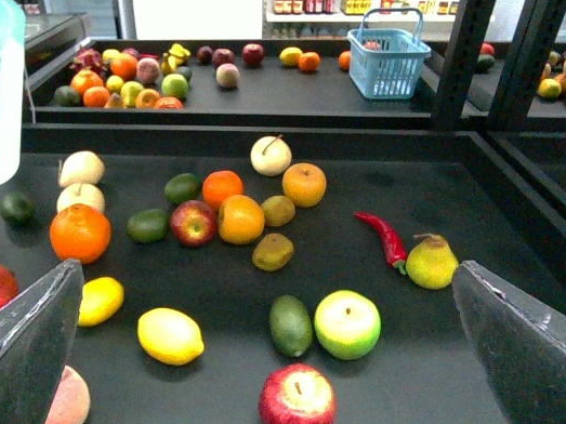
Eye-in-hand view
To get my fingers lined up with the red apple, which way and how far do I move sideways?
6.2 centimetres right
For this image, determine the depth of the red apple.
~45.2 centimetres
